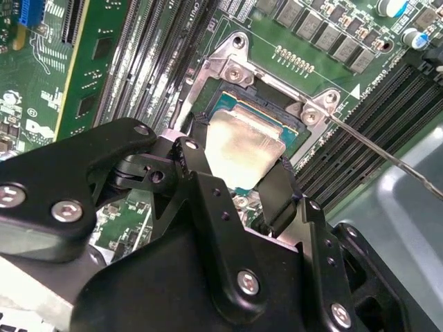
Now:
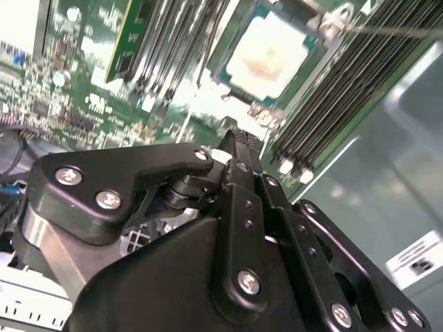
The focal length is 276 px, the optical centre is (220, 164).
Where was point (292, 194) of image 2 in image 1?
hidden
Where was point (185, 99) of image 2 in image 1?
hidden
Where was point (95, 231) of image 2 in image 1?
on the gripper
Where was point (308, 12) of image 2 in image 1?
[287, 97]
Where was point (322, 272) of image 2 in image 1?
on the gripper
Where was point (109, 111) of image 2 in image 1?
hidden
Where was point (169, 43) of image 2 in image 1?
hidden
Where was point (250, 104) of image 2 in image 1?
hidden
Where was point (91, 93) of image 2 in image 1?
hidden
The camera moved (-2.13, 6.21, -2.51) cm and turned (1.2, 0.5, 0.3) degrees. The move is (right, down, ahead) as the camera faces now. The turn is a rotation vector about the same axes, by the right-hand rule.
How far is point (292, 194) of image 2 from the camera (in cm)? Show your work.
In image 1: hidden, so can't triangulate
Depth ≈ 25.6 cm
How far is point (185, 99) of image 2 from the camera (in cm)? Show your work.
In image 1: hidden, so can't triangulate
Depth ≈ 20.3 cm
